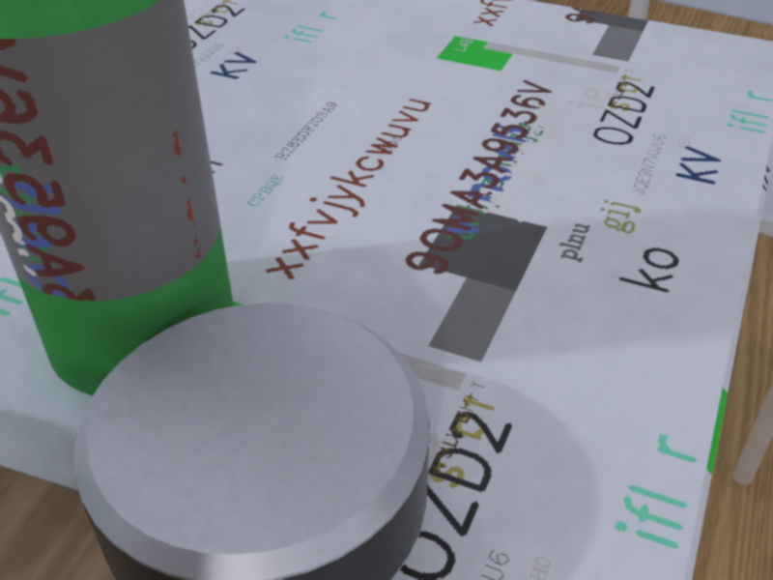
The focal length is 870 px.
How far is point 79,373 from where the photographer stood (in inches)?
10.07

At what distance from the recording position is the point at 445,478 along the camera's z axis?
0.239 metres

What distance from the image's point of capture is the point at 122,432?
0.204 meters

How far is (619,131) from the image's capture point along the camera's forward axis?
1.222 ft

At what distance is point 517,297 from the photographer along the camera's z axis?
0.294 m

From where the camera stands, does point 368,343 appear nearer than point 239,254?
Yes

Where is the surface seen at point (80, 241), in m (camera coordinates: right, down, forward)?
(-0.077, -0.012, 0.220)

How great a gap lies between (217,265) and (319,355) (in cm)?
5.4

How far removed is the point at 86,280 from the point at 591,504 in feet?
0.481

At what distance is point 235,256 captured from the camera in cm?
31.0

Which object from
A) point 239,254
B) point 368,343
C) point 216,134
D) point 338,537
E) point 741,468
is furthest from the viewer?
point 741,468

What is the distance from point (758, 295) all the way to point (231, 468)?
1566 mm

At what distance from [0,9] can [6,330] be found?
0.436ft

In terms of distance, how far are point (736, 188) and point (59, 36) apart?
26.0 centimetres

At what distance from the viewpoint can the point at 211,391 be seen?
213 millimetres

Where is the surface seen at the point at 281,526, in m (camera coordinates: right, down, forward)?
(-0.022, 0.050, 0.184)

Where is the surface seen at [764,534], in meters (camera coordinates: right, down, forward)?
(0.530, 0.342, 1.216)

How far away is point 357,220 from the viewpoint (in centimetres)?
32.6

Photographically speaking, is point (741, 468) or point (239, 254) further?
point (741, 468)

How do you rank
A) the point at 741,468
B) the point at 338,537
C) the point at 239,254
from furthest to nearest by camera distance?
the point at 741,468 > the point at 239,254 > the point at 338,537

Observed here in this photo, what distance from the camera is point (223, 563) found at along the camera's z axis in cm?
17.9

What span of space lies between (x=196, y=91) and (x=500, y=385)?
0.401 ft

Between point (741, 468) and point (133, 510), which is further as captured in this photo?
point (741, 468)
